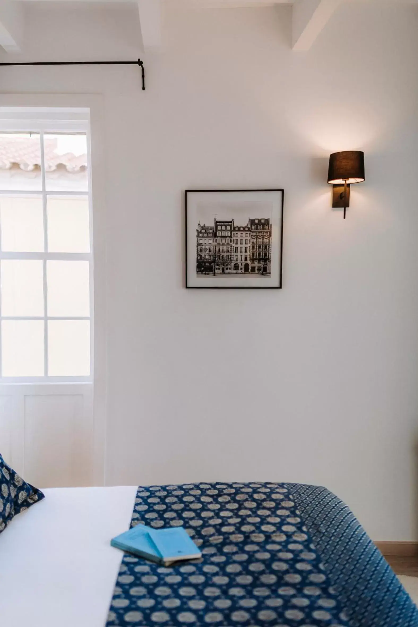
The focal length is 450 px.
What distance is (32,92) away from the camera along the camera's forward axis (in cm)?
238

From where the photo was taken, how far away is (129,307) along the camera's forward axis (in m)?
2.45

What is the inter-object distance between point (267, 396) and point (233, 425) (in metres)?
0.25

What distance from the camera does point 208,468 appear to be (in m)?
2.49

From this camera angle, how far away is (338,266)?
2.46m

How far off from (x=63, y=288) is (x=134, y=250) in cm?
51

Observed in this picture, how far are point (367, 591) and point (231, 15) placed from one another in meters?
2.59

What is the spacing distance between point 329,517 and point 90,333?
167 centimetres

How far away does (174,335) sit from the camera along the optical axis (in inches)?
96.9

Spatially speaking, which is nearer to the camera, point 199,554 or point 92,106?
point 199,554

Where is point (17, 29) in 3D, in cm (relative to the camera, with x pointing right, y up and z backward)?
(-98, 146, -229)

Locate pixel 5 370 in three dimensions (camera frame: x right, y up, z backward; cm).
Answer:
(-119, -33, -261)

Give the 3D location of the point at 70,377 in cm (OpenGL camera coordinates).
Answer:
(-81, -38, -261)

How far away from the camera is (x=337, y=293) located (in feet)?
8.09

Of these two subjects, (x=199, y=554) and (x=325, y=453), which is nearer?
(x=199, y=554)

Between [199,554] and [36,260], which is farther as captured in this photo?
[36,260]

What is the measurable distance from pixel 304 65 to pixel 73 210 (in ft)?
4.91

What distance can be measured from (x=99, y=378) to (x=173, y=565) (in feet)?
4.49

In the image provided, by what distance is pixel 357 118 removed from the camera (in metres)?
2.41

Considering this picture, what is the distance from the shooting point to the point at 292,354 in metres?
2.47

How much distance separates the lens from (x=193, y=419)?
2482mm
